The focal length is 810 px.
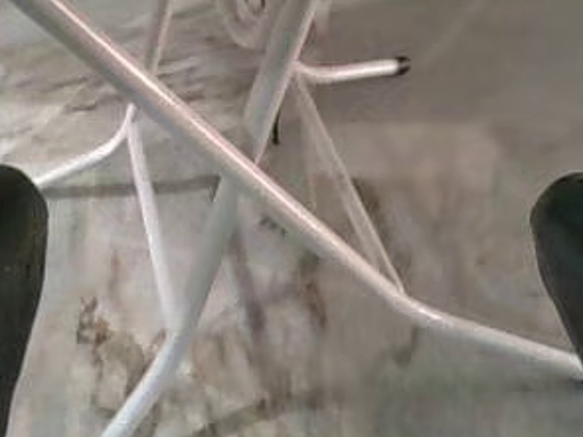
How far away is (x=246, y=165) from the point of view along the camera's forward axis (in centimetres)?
61.4

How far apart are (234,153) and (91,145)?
0.683 metres

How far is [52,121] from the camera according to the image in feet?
4.211

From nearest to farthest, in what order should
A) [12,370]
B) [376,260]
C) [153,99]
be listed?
[12,370] → [153,99] → [376,260]

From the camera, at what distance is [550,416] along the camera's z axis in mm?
867

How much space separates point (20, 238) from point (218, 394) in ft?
2.848

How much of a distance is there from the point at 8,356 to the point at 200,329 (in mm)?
913

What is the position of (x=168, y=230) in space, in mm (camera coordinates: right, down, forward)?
(-167, 17, 1097)

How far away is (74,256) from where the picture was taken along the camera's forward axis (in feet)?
3.590

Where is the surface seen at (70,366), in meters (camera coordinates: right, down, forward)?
(-0.270, 0.181, 0.984)

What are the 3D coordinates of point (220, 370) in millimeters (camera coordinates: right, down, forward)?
(-83, 178, 951)

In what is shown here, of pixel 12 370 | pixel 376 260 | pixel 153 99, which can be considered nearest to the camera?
pixel 12 370

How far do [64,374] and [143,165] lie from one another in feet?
0.889

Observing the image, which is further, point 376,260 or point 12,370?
point 376,260

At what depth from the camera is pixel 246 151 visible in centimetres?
65.3

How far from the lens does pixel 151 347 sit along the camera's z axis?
983 millimetres

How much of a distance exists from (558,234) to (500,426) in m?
0.822

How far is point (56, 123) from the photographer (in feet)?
4.197

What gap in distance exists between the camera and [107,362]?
978mm

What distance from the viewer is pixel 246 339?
97.4cm

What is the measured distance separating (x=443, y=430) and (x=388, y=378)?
0.271ft
